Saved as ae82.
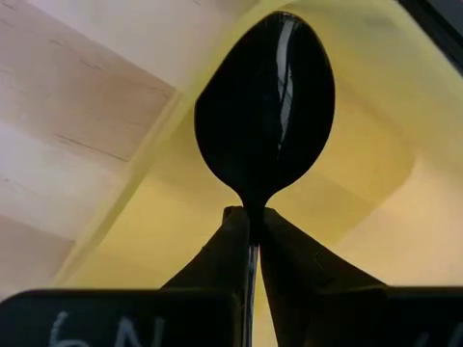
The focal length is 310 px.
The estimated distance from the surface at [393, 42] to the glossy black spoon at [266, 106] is 62 mm.
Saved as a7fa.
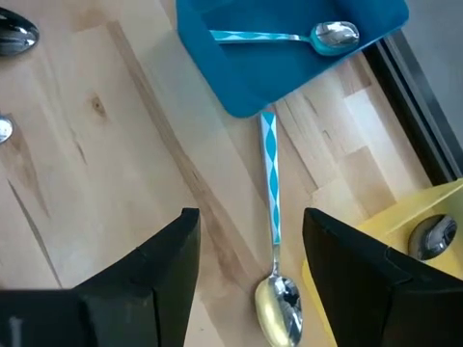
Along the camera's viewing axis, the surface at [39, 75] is 252 mm out.
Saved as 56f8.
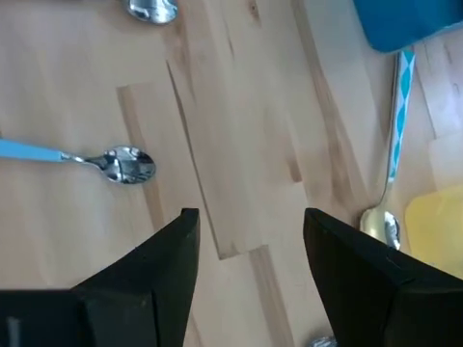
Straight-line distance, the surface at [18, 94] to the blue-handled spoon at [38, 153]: 48 mm.
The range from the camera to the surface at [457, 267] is 286 mm.
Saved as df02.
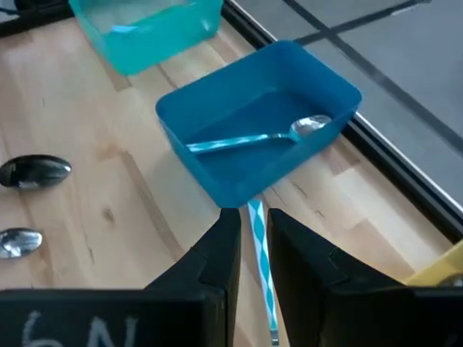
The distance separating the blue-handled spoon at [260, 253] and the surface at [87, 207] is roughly 182 mm.
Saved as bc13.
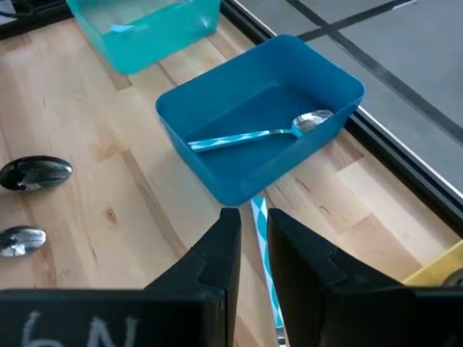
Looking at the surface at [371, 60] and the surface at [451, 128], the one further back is the surface at [371, 60].
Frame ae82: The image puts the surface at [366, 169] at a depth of 143 mm.
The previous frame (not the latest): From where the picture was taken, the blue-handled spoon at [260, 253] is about 285 mm away.
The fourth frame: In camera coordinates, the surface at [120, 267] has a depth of 289 mm.
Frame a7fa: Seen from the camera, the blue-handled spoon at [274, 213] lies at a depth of 273 mm.
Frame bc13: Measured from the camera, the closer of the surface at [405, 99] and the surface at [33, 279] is the surface at [33, 279].
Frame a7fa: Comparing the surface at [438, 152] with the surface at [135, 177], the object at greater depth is the surface at [438, 152].
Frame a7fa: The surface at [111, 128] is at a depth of 261 mm.
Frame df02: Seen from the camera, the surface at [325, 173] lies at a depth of 345 mm.
